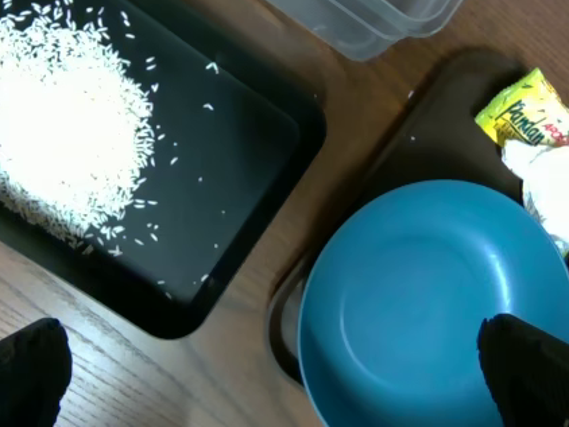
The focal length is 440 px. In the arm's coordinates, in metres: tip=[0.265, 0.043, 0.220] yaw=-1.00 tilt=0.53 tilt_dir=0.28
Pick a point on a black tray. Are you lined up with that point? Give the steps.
Black tray: at (243, 146)
Going straight down, the gripper lands at: (217, 245)
Error right in the picture ≈ 0.017 m
Error up in the picture ≈ 0.073 m
Picture right, in the arm's axes = (cos(yaw), sin(yaw)) = (cos(-1.00), sin(-1.00)) = (0.540, -0.841)
Picture up, in the arm's axes = (-sin(yaw), cos(yaw)) = (0.841, 0.540)
Move = error right × picture right + error up × picture up = 0.017 × (0.540, -0.841) + 0.073 × (0.841, 0.540) = (0.071, 0.025) m
Goal = tip + move = (0.265, 0.043) + (0.071, 0.025) = (0.336, 0.068) m
Length of the move = √(0.071² + 0.025²) = 0.075 m
Lined up (within 0.02 m)? 0.075 ≥ 0.02, so no
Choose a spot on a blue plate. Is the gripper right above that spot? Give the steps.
Blue plate: at (440, 259)
Going straight down, the gripper lands at: (217, 245)
Error right in the picture ≈ 0.172 m
Error up in the picture ≈ -0.011 m
Picture right, in the arm's axes = (cos(yaw), sin(yaw)) = (cos(-1.00), sin(-1.00)) = (0.540, -0.841)
Picture up, in the arm's axes = (-sin(yaw), cos(yaw)) = (0.841, 0.540)
Move = error right × picture right + error up × picture up = 0.172 × (0.540, -0.841) + (-0.011) × (0.841, 0.540) = (0.084, -0.151) m
Goal = tip + move = (0.265, 0.043) + (0.084, -0.151) = (0.349, -0.108) m
Length of the move = √(0.084² + (-0.151)²) = 0.173 m
Lined up (within 0.02 m)? 0.173 ≥ 0.02, so no
